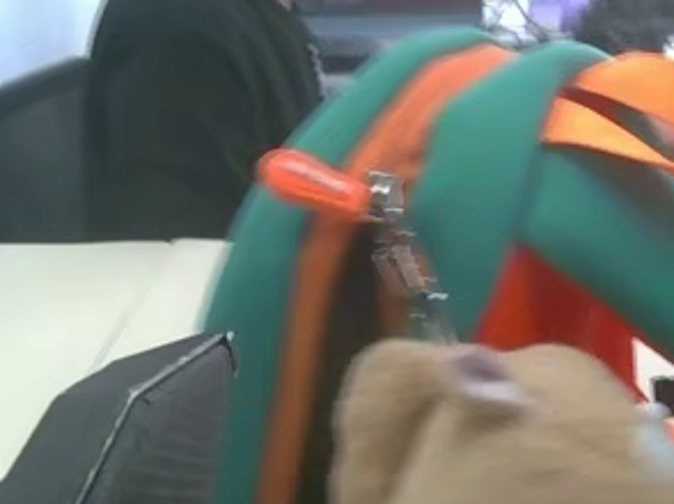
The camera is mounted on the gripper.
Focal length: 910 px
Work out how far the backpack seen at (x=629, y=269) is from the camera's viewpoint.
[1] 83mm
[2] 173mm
2
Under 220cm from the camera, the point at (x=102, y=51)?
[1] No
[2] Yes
2
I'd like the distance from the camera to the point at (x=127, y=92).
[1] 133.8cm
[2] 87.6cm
2
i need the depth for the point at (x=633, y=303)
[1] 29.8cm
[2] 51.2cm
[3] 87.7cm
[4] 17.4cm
4
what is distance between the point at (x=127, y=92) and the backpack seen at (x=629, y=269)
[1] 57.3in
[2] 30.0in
2
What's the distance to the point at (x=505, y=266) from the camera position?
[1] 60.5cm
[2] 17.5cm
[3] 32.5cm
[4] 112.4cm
2
